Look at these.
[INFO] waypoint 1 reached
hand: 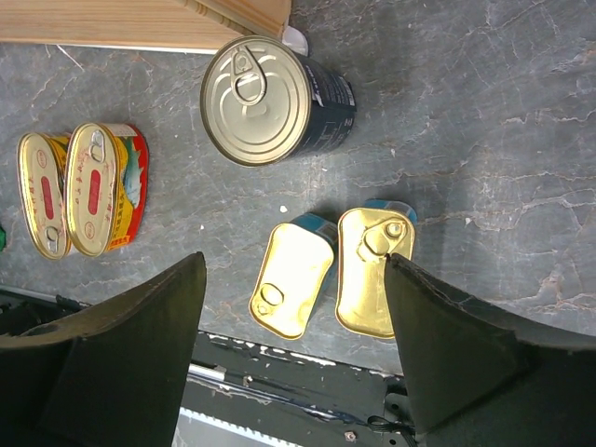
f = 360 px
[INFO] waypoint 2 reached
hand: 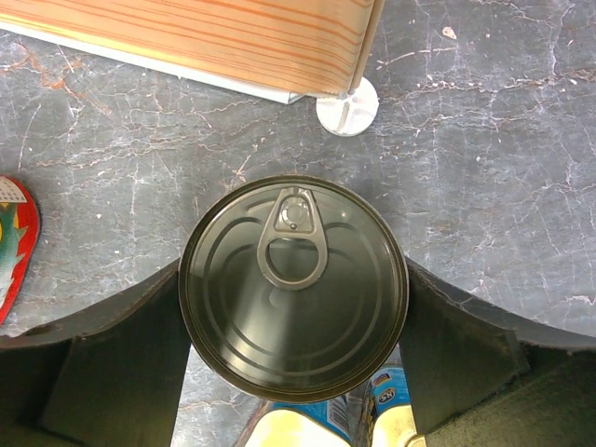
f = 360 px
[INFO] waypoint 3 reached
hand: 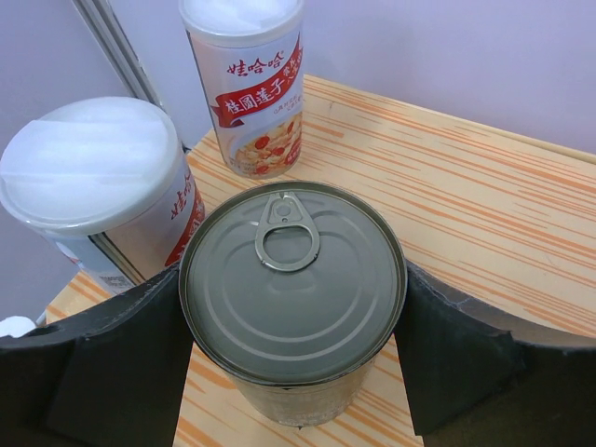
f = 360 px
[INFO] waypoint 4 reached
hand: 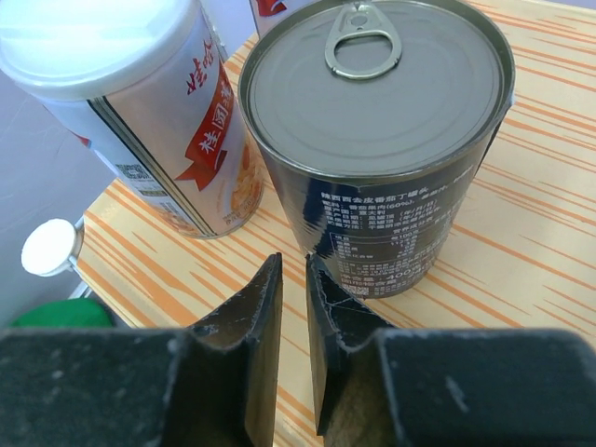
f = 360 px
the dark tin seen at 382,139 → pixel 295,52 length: 0.042 metres
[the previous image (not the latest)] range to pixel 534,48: 0.307 metres
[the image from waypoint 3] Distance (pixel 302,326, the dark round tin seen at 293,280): 0.015 metres
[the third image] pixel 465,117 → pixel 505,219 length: 0.195 metres
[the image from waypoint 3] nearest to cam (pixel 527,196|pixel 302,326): pixel 302,326
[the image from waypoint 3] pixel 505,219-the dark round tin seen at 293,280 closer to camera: the dark round tin seen at 293,280
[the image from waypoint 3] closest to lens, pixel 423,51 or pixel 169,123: pixel 169,123
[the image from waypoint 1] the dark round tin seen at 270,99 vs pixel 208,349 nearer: the dark round tin seen at 270,99
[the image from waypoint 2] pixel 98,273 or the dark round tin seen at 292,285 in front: the dark round tin seen at 292,285
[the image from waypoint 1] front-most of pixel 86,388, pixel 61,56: pixel 86,388
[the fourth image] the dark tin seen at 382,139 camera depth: 0.089 metres
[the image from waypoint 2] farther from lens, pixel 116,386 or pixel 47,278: pixel 47,278
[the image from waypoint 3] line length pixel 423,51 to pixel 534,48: 0.095 metres
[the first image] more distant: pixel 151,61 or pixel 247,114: pixel 151,61
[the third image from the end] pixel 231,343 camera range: 0.113 metres
